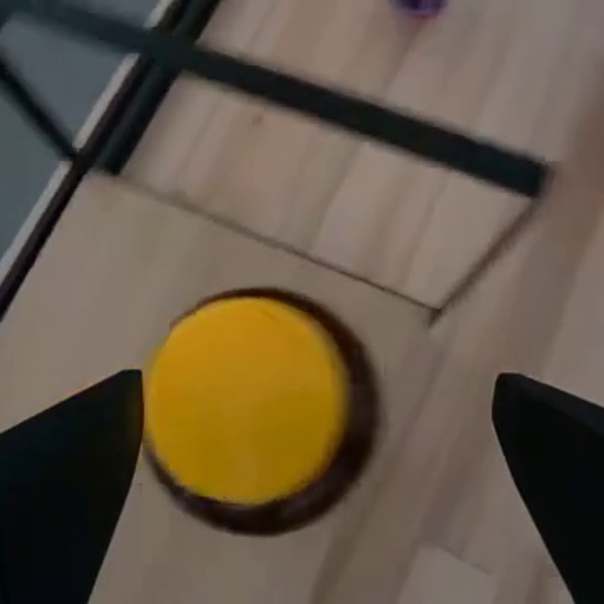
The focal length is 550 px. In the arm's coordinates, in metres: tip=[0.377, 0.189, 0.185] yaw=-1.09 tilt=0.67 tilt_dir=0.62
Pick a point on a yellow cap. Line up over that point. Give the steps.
Yellow cap: pixel (249, 403)
Where the gripper would land: (332, 410)
Gap right in the image ~ -0.018 m
Gap up in the image ~ 0.002 m
Image right, in the arm's axes = (cos(yaw), sin(yaw)) = (cos(-1.09), sin(-1.09)) = (0.462, -0.887)
Image up, in the arm's axes = (-sin(yaw), cos(yaw)) = (0.887, 0.462)
Move = gap right * image right + gap up * image up = -0.018 * (0.462, -0.887) + 0.002 * (0.887, 0.462) = (-0.007, 0.017) m
Target = tip + move = (0.377, 0.189) + (-0.007, 0.017) = (0.370, 0.206) m
Length of the move = sqrt((-0.007)**2 + 0.017**2) = 0.018 m
Lined up before moving (within 0.02 m)? 0.018 < 0.02, so yes
